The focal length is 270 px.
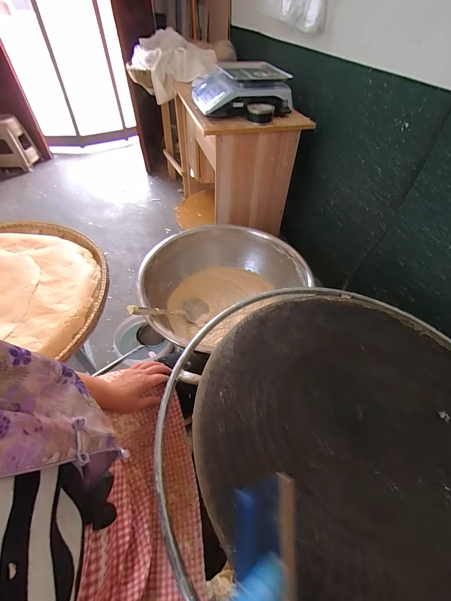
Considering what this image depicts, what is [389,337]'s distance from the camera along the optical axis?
22.86 inches

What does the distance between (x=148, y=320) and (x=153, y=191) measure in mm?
1804

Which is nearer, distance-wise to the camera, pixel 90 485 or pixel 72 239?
pixel 90 485

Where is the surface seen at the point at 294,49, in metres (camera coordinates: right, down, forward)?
(0.313, -1.147, 1.213)

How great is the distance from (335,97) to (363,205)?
1.378 ft

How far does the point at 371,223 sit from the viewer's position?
3.400 feet

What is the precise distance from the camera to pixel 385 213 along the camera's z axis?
0.960 metres

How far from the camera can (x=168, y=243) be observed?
106.0cm

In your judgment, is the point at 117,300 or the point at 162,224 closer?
the point at 117,300

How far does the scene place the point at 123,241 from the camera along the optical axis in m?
1.756

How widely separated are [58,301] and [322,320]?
775mm

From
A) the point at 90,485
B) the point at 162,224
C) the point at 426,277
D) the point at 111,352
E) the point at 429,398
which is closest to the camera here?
the point at 90,485

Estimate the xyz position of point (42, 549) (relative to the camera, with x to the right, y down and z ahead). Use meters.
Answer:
(-0.151, 0.205, 0.219)

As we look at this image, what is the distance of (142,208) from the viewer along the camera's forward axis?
2.050 m

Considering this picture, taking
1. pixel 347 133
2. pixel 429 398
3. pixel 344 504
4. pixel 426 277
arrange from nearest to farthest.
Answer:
pixel 344 504, pixel 429 398, pixel 426 277, pixel 347 133

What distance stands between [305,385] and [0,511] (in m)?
0.444

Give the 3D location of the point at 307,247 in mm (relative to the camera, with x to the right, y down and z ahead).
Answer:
(464, -297, 1495)

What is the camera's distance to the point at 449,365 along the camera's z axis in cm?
53.9

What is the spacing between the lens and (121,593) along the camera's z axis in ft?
1.239

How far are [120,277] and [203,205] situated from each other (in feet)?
2.144

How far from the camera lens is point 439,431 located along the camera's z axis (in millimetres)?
457

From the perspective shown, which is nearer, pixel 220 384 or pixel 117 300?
pixel 220 384

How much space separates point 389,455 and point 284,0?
1479 millimetres
